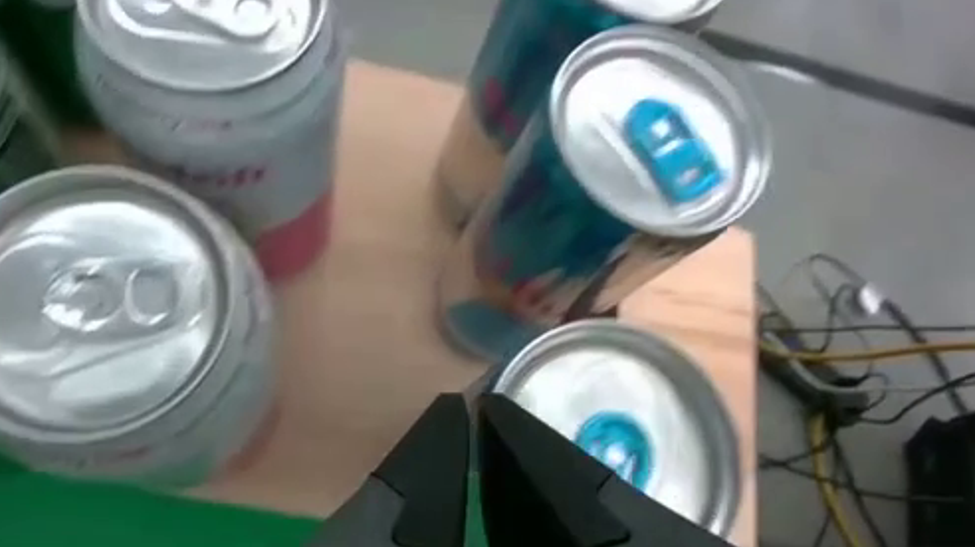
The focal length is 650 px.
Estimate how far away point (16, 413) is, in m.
0.113
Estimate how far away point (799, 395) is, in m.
1.386
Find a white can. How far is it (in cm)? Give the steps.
Position in the image: (102, 320)
Opposite edges: (88, 475), (119, 170)
Size in pixels = sqrt((119 - 88)^2 + (475 - 170)^2) = 307 px
Actual size: about 6.0 cm
Depth = focal length * actual size / size in pixels = 650 * 6.0 / 307 = 12.7 cm
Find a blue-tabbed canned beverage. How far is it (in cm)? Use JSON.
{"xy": [639, 159], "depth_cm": 13.8}
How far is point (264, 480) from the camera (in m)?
0.232
